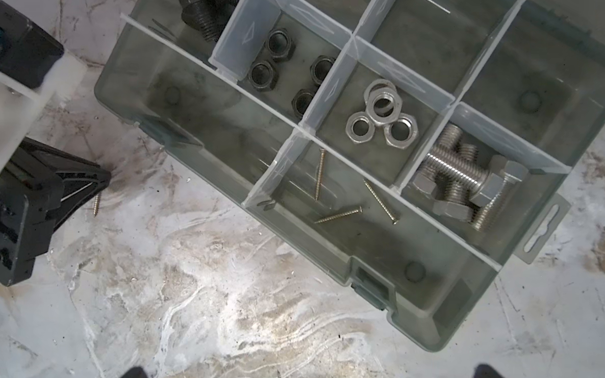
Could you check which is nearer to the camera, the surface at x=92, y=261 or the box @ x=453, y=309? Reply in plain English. In the depth comparison of the surface at x=92, y=261 and the box @ x=453, y=309, the closer one is the box @ x=453, y=309.
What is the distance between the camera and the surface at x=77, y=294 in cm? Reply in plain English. The surface at x=77, y=294 is at a depth of 32.6 cm.
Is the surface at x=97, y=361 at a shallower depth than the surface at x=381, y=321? No.
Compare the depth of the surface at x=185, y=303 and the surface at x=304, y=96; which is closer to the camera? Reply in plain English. From the camera's viewpoint, the closer of the surface at x=185, y=303 and the surface at x=304, y=96 is the surface at x=304, y=96.
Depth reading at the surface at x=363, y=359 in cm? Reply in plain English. The camera sees the surface at x=363, y=359 at a depth of 27.3 cm.
